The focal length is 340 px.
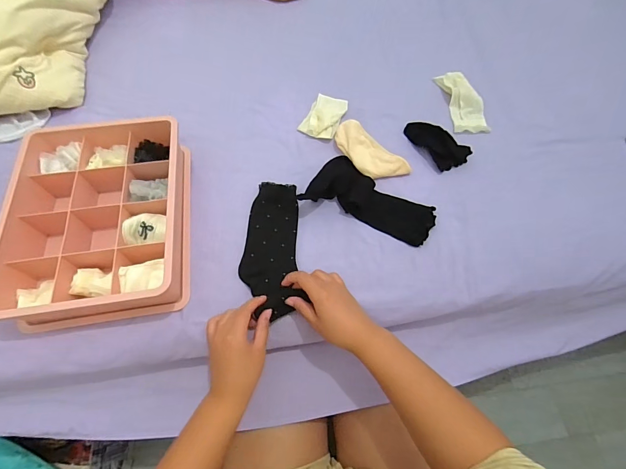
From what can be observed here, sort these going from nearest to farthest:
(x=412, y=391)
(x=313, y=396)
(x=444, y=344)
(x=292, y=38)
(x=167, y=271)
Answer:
(x=412, y=391) < (x=167, y=271) < (x=313, y=396) < (x=444, y=344) < (x=292, y=38)

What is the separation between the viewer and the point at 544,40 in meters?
0.784

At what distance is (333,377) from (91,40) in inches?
33.49

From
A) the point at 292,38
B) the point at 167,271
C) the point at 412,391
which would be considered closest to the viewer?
the point at 412,391

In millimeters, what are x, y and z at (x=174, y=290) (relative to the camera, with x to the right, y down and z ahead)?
(-197, 79, 486)

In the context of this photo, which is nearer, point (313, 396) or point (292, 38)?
point (313, 396)

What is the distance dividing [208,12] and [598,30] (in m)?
1.008

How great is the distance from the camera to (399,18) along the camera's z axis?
79.9cm

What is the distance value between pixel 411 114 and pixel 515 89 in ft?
0.872

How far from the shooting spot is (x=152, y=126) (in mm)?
540

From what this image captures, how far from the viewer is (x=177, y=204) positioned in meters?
0.547

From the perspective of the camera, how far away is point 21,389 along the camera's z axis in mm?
469

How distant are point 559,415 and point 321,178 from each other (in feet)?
3.071

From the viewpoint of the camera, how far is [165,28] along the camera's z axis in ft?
2.502

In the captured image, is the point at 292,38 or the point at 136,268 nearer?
the point at 136,268

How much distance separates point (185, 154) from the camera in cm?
59.5

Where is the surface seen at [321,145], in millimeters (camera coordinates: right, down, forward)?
(16, -165, 625)

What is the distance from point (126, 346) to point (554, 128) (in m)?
0.831

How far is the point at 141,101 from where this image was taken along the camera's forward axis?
26.25 inches

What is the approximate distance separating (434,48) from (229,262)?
2.160 ft

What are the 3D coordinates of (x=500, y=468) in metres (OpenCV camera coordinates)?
(0.184, 0.229, 0.332)

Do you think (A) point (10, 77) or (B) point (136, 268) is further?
(A) point (10, 77)

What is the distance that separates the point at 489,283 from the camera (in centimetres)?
52.4
